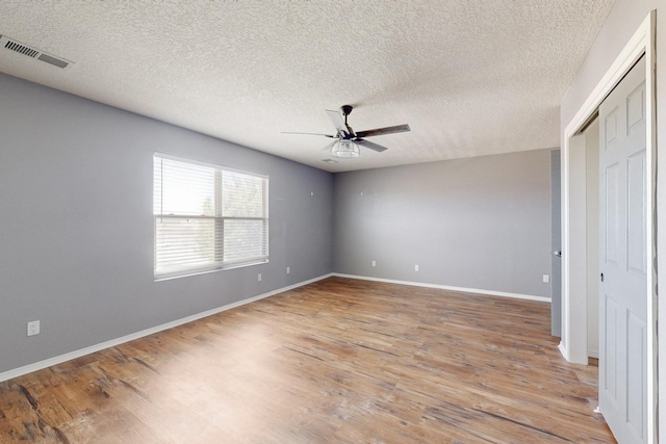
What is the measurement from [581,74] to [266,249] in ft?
14.9

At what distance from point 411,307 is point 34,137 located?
478 centimetres

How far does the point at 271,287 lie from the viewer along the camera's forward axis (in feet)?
16.1

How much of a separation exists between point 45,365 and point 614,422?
171 inches

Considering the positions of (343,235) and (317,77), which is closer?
(317,77)

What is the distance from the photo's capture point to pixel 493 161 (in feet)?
16.0

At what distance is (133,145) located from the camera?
3.04 metres

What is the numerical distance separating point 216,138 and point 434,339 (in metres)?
3.96

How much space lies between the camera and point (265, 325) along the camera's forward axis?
341 centimetres

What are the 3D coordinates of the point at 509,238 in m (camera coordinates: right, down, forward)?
(3.16, 0.30, 4.76)

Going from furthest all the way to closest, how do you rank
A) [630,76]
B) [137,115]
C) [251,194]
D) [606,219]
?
[251,194]
[137,115]
[606,219]
[630,76]

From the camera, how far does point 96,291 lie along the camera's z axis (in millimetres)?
2727

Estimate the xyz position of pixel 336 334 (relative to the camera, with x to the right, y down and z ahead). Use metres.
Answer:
(0.04, 1.34, 3.17)

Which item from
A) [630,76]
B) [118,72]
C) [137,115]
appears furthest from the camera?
[137,115]

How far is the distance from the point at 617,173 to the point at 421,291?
13.1ft

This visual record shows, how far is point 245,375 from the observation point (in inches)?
90.5

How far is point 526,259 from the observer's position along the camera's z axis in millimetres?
4621

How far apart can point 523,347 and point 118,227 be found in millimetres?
4522

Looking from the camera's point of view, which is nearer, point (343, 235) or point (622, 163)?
point (622, 163)

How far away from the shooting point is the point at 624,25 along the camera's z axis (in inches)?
53.2

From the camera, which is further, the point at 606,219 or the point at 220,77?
the point at 220,77

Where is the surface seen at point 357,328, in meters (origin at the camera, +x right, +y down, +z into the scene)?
(0.31, 1.34, 3.35)

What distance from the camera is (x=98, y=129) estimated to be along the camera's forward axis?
2.77 metres
